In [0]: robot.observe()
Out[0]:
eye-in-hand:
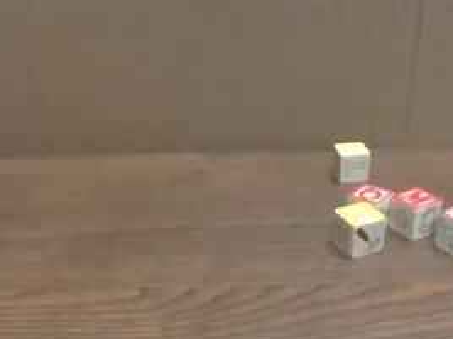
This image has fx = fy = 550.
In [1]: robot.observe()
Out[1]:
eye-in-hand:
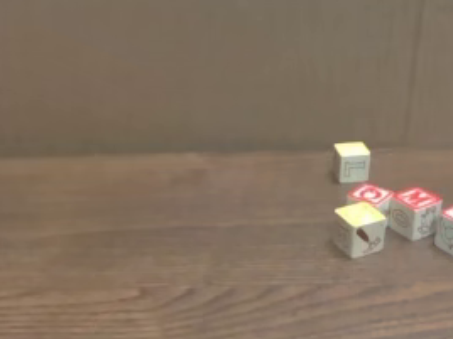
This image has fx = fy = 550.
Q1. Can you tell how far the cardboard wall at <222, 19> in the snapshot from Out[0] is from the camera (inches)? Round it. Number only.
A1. 23

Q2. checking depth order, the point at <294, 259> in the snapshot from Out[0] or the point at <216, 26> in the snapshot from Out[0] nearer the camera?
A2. point at <294, 259> in the snapshot from Out[0]

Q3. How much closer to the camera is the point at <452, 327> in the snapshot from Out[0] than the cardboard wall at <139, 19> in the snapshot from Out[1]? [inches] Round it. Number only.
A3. 10

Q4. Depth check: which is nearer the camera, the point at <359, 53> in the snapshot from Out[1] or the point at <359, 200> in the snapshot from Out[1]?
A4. point at <359, 200> in the snapshot from Out[1]

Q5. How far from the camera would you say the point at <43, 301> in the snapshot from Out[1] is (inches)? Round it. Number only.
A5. 15

